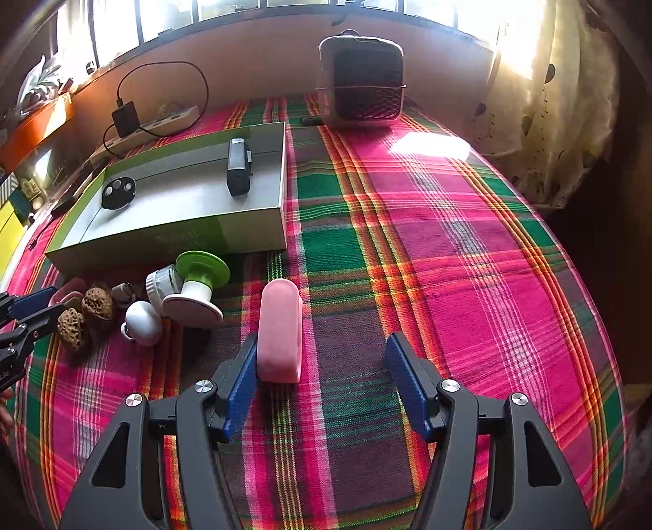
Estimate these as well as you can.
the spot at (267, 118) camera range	33.7 centimetres.
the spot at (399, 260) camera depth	15.8 centimetres.
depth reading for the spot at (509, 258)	16.0 centimetres.
